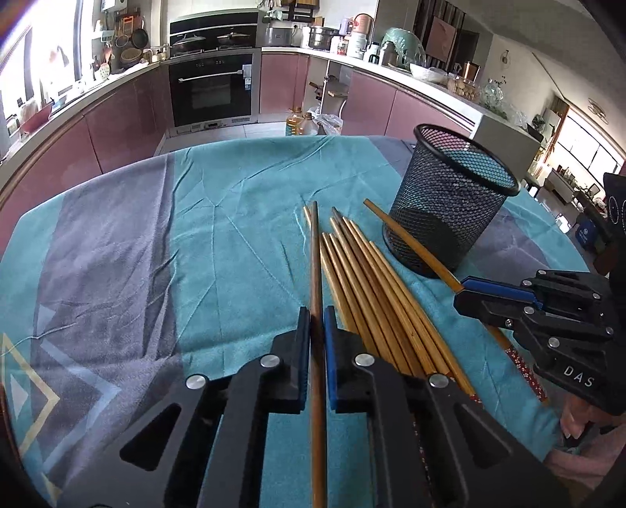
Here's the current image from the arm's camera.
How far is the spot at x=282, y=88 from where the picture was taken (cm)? The spot at x=282, y=88 sits about 180.7 centimeters away.
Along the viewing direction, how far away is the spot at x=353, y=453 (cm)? Roughly 9.3 centimeters from the viewpoint.
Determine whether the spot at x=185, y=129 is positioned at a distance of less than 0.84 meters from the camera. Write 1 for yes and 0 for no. 0
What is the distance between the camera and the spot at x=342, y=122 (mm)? About 1361 millimeters.
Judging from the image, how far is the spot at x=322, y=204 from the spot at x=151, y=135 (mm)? Close to 1877 millimeters.
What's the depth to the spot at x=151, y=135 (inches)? Looks like 53.0 inches.
